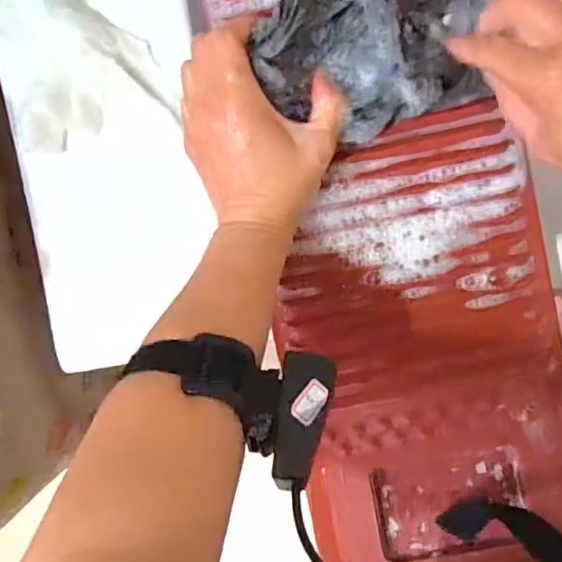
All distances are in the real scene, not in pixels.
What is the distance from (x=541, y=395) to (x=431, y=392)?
78 millimetres

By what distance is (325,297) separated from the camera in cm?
42.4

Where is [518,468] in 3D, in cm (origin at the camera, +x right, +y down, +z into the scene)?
(17.5, 13.7, 42.8)

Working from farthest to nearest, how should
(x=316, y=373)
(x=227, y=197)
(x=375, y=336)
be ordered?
(x=375, y=336), (x=227, y=197), (x=316, y=373)

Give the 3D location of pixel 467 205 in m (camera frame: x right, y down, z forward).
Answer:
(0.131, -0.053, 0.403)

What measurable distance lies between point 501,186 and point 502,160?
0.019 m

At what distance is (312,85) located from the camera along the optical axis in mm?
380

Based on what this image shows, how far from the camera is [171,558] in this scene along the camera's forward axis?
242mm

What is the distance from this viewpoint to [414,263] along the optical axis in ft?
1.336

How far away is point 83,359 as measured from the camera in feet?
1.609

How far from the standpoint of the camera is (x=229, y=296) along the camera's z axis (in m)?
0.348

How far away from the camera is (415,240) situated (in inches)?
15.95

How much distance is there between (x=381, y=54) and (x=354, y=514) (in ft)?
1.054

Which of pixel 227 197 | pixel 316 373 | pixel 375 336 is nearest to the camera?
pixel 316 373

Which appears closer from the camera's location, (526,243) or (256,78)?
(256,78)

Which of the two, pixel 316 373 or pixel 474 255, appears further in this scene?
pixel 474 255

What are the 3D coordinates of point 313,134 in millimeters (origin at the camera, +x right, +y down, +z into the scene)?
(22, -93, 370)

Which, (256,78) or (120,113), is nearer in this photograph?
(256,78)

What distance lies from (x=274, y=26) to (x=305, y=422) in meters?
0.234

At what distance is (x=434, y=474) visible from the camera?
440 mm

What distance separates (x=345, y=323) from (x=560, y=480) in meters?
0.191

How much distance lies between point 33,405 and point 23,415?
17 mm

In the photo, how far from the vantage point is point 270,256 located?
0.367 m
